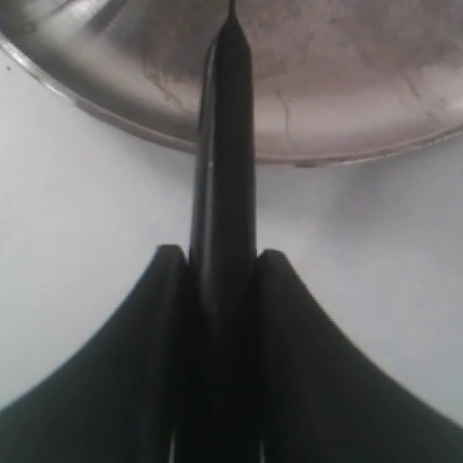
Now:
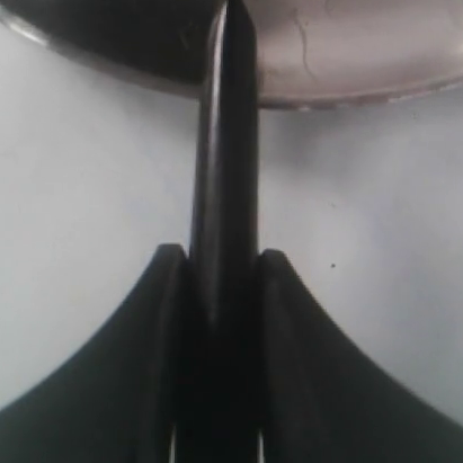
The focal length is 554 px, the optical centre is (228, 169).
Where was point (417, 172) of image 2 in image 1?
[380, 225]
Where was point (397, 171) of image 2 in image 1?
[364, 223]
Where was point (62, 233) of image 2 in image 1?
[94, 264]
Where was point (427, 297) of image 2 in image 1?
[387, 327]
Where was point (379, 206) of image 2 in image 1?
[349, 251]
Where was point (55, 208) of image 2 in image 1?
[89, 244]
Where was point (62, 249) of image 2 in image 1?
[93, 277]
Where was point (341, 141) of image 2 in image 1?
[321, 197]
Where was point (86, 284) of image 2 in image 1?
[111, 307]
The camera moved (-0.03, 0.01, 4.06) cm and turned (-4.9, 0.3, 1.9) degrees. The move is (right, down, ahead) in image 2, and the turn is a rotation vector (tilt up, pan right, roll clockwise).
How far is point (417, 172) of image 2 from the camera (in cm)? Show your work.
Same point in image 1: (380, 225)
Lens distortion: small
With the camera's turn undone = (380, 225) rotated by (4.9, -0.3, -1.9) degrees = (377, 172)
Shift in x = 377 - 417 = -40 px
Pixels from centre = 377 - 228 = 149 px
Depth = (focal length × move right - pixels from centre × move ahead) / shift = (554 × (-0.03) - 149 × 4.06) / (-40) = (-16.62 - 604.94) / (-40) = -621.56 / (-40) = 15.5 cm
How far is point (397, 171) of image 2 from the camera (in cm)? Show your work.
Same point in image 1: (364, 223)
Lens distortion: small
With the camera's turn undone = (364, 223) rotated by (4.9, -0.3, -1.9) degrees = (361, 171)
Shift in x = 361 - 397 = -36 px
Pixels from centre = 361 - 228 = 133 px
Depth = (focal length × move right - pixels from centre × move ahead) / shift = (554 × (-0.03) - 133 × 4.06) / (-36) = (-16.62 - 539.98) / (-36) = -556.6 / (-36) = 15.5 cm
